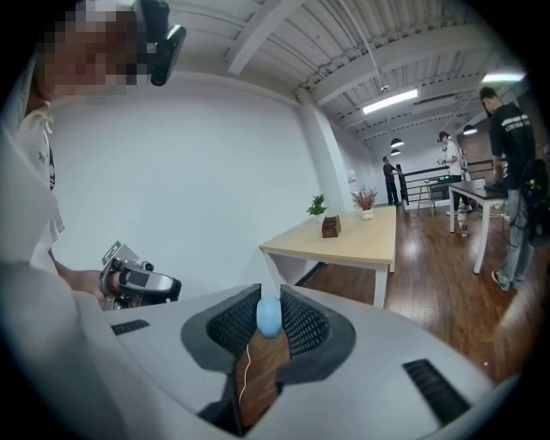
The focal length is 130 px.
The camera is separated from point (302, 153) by 1.590 m.
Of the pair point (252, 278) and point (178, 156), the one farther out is point (252, 278).
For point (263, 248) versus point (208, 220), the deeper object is point (263, 248).
